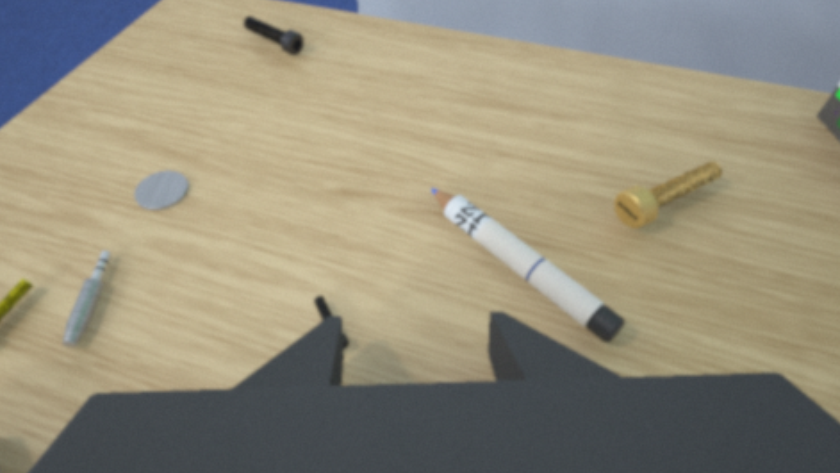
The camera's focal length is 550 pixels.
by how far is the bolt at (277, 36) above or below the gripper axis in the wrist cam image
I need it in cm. 9.1 centimetres up
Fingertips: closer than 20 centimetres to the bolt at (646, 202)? yes
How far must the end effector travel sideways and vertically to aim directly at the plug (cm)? 11.2 centimetres to the left; 0.3 centimetres up
